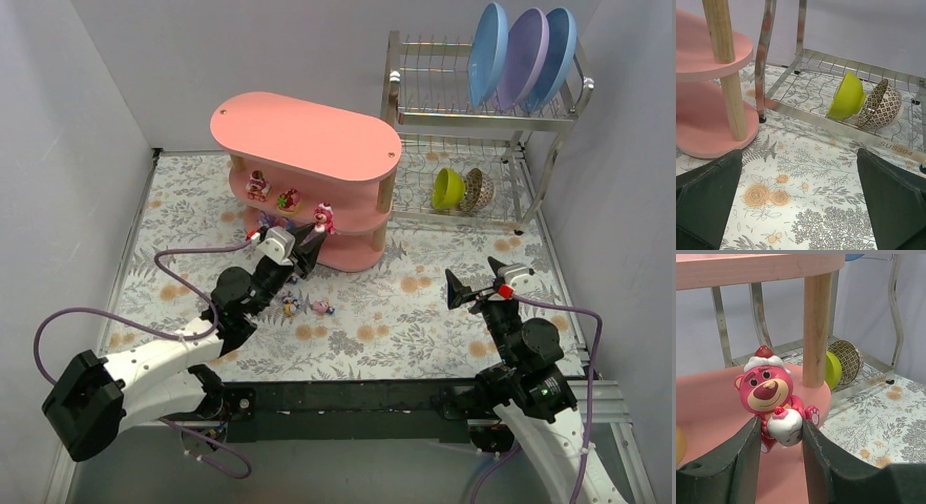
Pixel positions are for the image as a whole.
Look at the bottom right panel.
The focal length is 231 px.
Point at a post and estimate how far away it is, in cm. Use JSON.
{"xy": [816, 324], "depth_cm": 26.4}
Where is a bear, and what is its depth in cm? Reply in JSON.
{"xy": [768, 391], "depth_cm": 14.0}
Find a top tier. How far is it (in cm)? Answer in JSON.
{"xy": [718, 272], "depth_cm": 14.1}
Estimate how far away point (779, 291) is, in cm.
73.4
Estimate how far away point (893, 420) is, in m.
0.539
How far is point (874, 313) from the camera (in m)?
0.733
